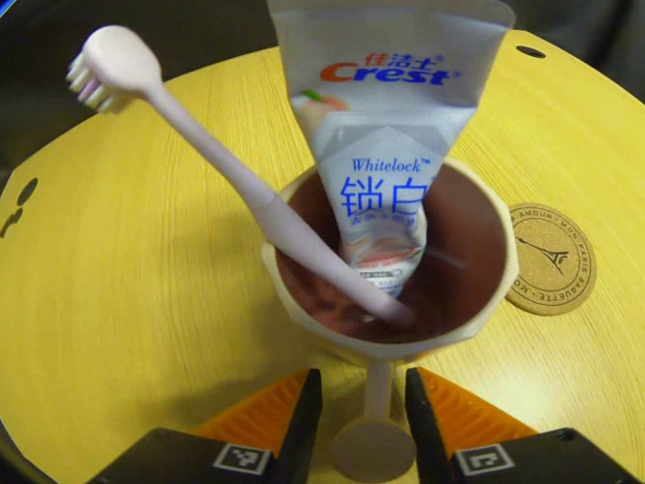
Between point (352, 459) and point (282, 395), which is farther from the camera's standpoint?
point (282, 395)

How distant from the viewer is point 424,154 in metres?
0.074

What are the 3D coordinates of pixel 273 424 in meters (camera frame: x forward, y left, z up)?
(0.091, 0.020, -0.072)

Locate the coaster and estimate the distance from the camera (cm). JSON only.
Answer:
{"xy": [551, 258], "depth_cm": 17.1}

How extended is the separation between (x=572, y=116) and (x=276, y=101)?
0.344 meters

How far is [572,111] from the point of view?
0.249m

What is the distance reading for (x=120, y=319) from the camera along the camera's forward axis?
7.44 inches

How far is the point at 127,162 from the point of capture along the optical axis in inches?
11.07

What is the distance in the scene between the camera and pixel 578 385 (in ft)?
0.408

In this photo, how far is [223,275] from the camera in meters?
0.199

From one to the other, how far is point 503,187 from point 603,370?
176 mm

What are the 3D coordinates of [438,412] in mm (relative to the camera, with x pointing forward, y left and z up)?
(93, -40, -73)

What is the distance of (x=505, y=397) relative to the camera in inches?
5.29

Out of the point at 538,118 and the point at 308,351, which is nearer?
the point at 308,351

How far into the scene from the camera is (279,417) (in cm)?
9.6

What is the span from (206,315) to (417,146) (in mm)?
170

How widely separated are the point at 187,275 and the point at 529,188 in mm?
269

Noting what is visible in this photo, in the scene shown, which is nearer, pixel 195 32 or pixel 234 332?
pixel 234 332
